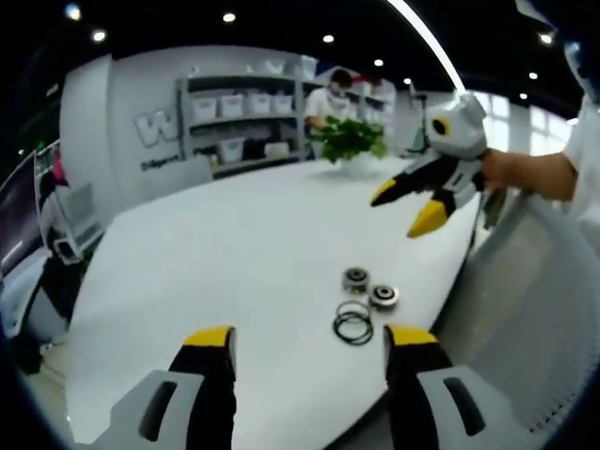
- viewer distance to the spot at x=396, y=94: 3.844 metres
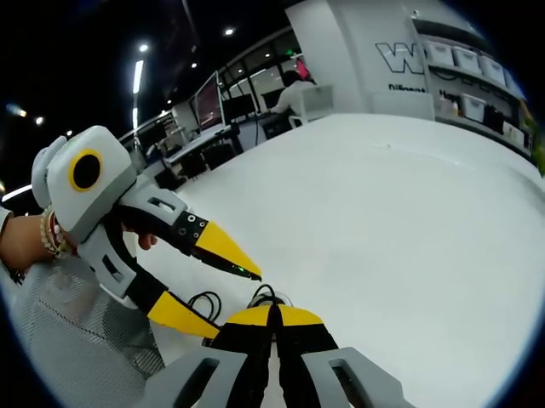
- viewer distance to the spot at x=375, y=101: 0.828 metres
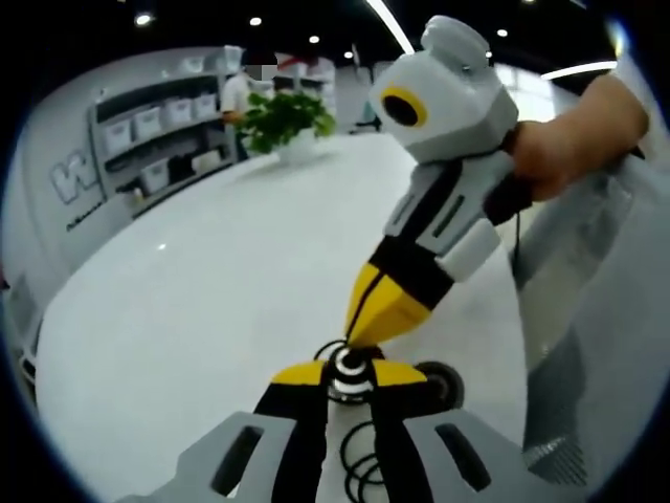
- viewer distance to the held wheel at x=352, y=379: 0.118 metres
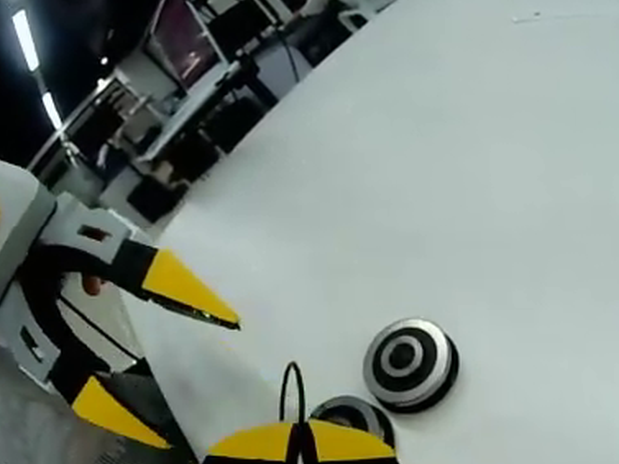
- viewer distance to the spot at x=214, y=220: 0.444 metres
